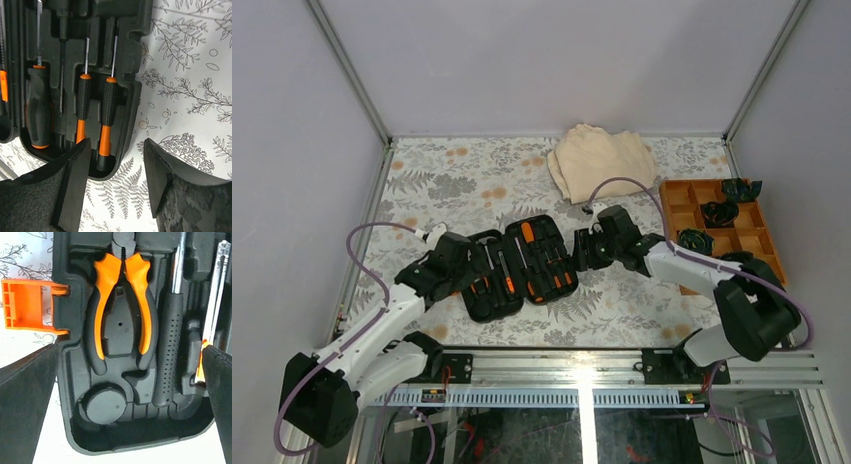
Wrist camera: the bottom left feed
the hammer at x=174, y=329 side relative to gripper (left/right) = right
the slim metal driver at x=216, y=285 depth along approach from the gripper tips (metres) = 0.067
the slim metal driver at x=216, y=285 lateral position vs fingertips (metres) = right by 0.069
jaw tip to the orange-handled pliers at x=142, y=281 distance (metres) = 0.055
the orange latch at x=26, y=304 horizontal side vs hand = left
